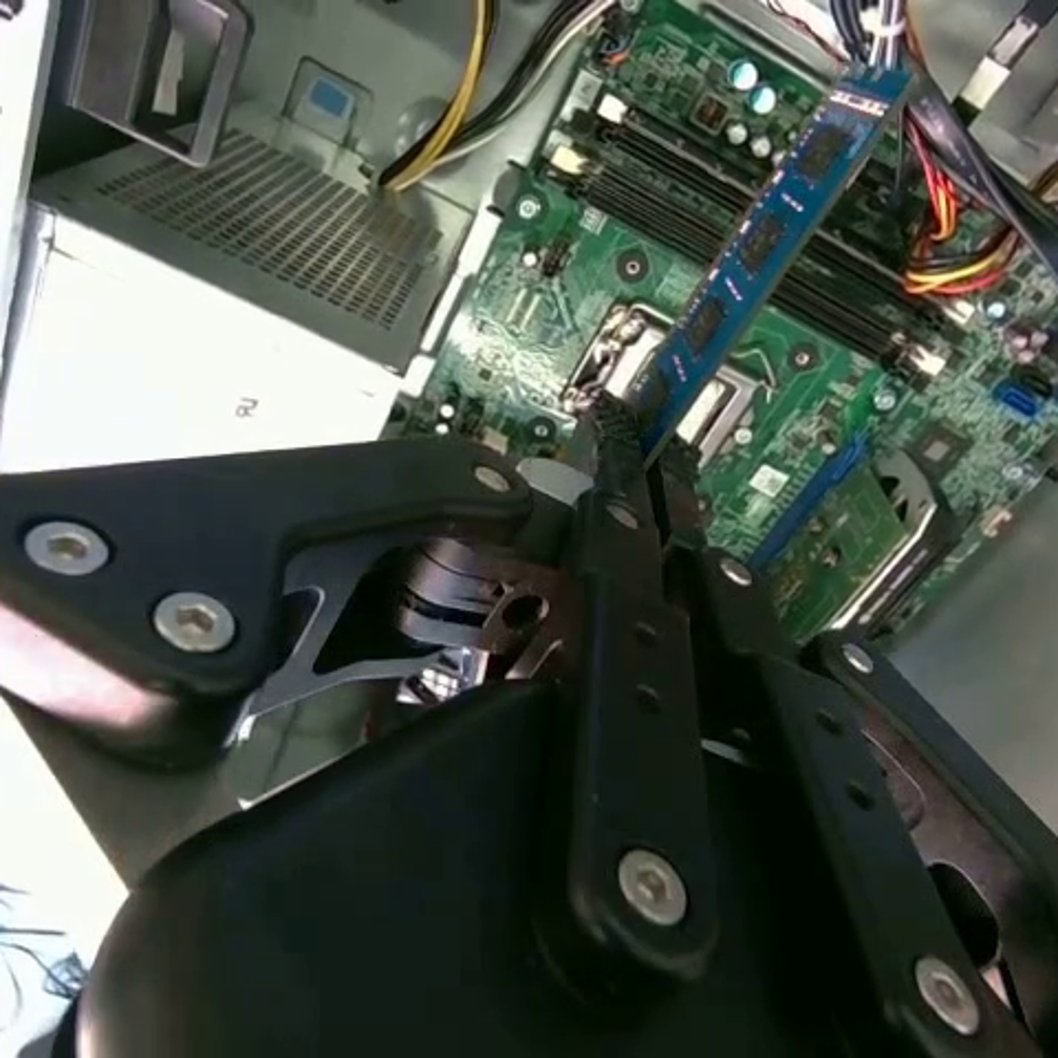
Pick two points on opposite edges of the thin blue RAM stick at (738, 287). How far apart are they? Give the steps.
Real span ≈ 7.1 cm
Edges: (644, 429), (882, 71)
Span in the image = √((882 − 644)² + (429 − 71)²) = 430 px
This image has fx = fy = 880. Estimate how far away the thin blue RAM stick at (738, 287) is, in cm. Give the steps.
Depth = focal length × real span ÷ span in the image = 880 × 7.1 ÷ 430 = 14.5 cm
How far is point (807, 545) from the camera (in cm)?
34.8
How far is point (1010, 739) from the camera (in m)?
0.328
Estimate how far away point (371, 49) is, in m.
0.292
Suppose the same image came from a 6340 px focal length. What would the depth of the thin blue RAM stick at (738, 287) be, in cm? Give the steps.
Depth = focal length × real span ÷ span in the image = 6340 × 7.1 ÷ 430 = 104.7 cm
